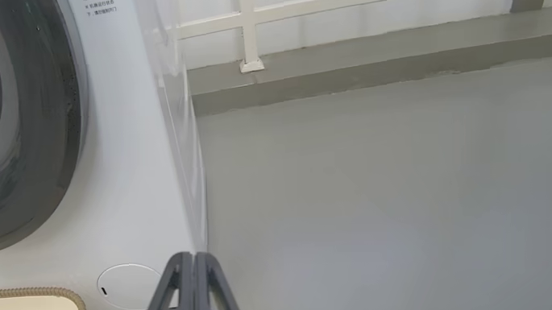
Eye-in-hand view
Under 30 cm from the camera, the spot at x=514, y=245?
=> no
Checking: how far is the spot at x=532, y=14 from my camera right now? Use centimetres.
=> Its depth is about 144.9 cm.
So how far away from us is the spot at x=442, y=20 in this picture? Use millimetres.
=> That's 1405 mm.
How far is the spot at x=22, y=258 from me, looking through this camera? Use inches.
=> Maybe 18.6 in.
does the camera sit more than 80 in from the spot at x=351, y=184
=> no
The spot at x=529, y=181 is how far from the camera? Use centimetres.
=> I'd say 82.5 cm.
